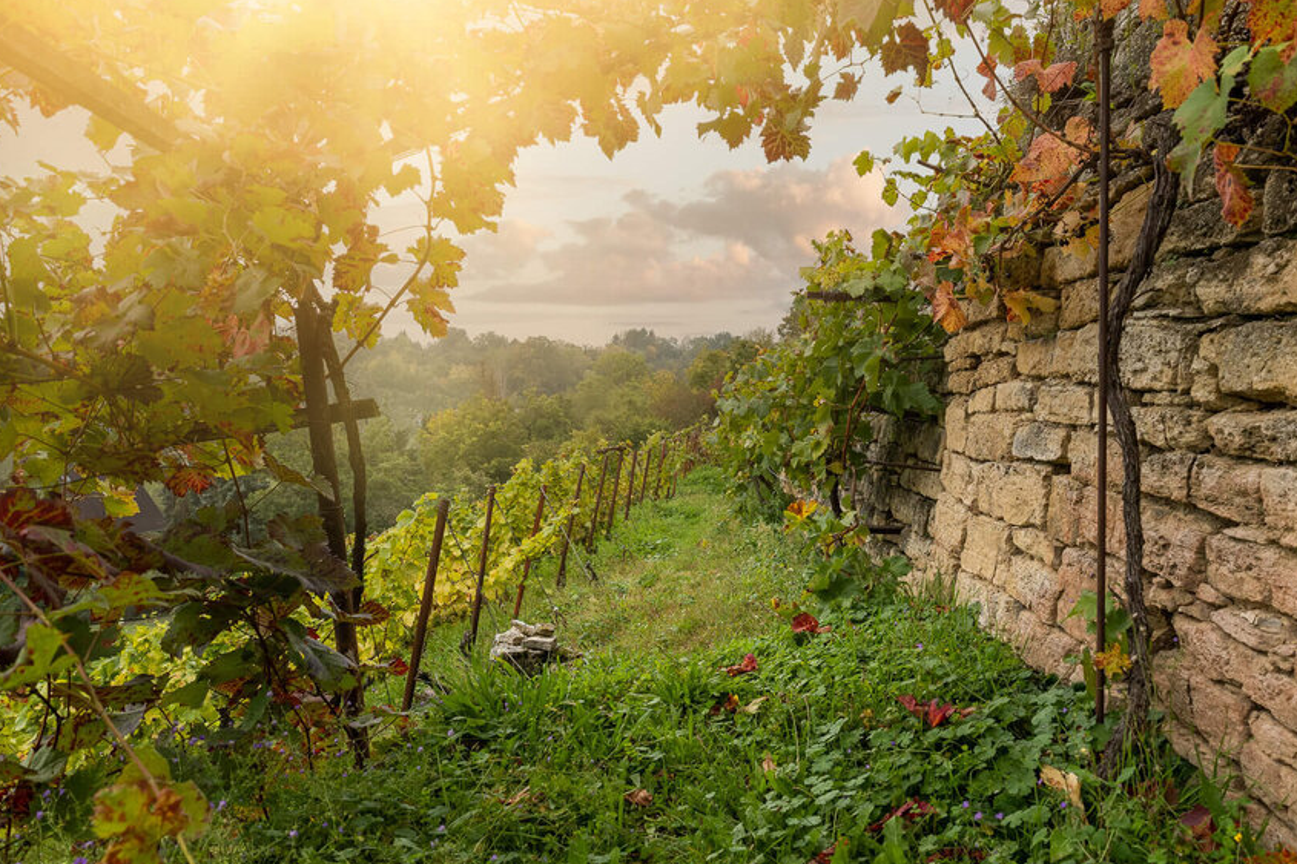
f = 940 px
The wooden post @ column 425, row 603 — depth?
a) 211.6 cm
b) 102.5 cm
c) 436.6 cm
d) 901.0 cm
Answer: c)
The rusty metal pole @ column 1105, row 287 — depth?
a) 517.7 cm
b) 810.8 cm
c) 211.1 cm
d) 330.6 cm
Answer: d)
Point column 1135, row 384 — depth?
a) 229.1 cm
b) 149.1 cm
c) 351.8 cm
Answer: c)
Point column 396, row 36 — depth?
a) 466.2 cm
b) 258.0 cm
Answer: b)
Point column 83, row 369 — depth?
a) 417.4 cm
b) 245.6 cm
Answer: b)
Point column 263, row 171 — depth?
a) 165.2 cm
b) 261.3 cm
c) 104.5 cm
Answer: b)
